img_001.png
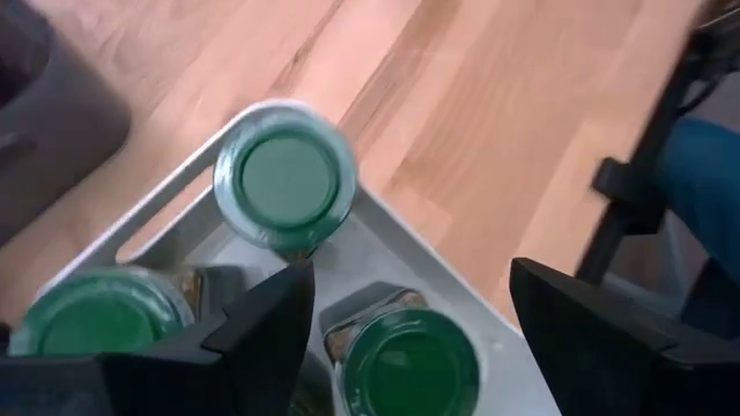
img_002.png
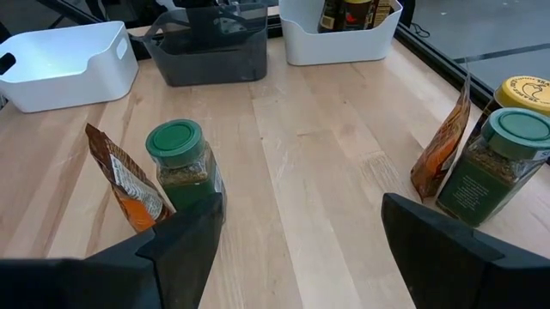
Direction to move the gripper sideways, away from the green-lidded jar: left.
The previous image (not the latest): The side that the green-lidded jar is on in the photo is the left.
